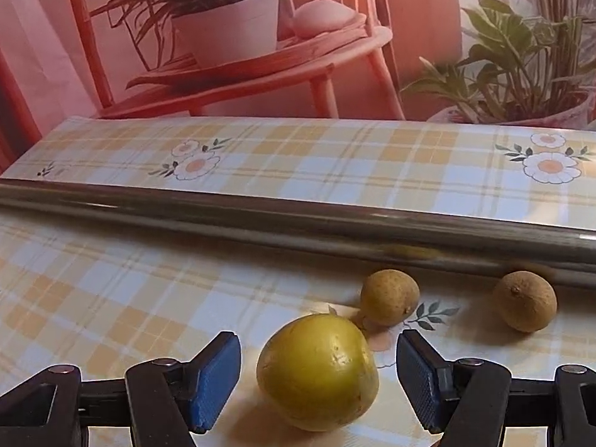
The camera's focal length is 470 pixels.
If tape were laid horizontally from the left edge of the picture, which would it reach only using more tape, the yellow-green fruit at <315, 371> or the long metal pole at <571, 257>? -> The long metal pole
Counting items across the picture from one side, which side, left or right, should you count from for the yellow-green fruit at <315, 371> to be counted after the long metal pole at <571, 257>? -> Right
